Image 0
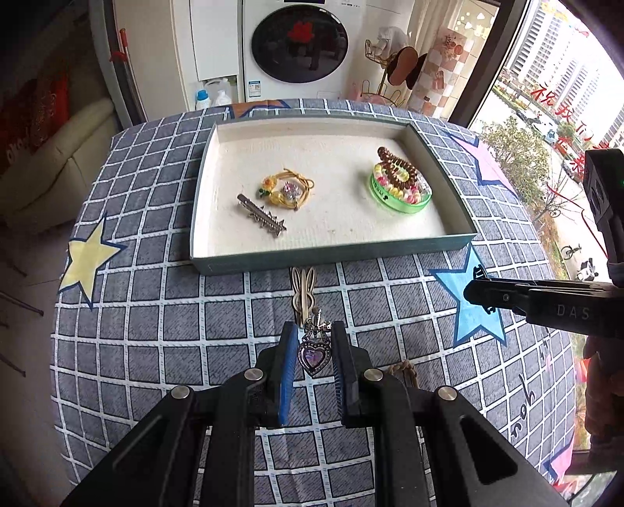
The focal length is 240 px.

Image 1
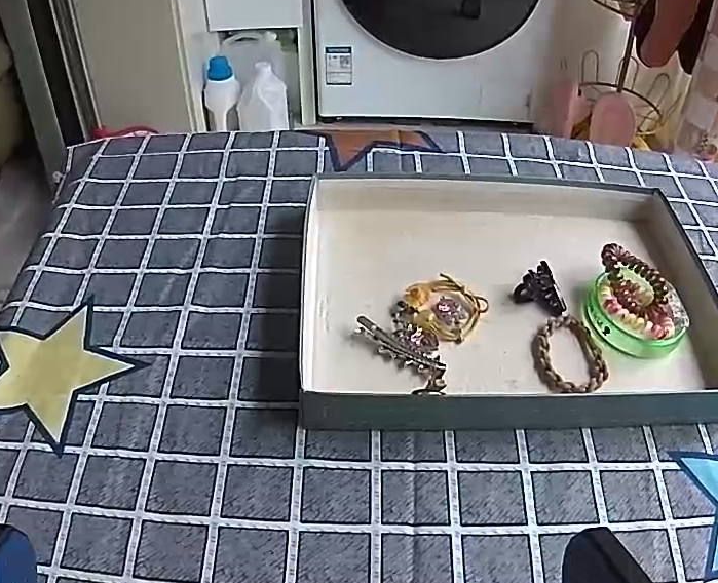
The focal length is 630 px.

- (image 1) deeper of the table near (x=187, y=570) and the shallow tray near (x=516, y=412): shallow tray
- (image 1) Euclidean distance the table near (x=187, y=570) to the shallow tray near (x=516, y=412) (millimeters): 201
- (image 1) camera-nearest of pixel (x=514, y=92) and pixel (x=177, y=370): pixel (x=177, y=370)
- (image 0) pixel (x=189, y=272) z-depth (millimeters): 210
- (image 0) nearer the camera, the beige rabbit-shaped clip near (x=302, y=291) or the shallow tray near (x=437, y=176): beige rabbit-shaped clip
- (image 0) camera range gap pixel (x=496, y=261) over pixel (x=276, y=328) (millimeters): 59
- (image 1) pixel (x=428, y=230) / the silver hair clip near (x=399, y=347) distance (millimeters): 129
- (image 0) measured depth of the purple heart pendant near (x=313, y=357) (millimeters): 122
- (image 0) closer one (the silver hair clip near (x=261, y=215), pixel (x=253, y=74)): silver hair clip near (x=261, y=215)
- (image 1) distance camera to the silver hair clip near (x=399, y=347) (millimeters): 396
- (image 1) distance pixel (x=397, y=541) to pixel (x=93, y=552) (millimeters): 165
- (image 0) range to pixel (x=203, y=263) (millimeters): 185
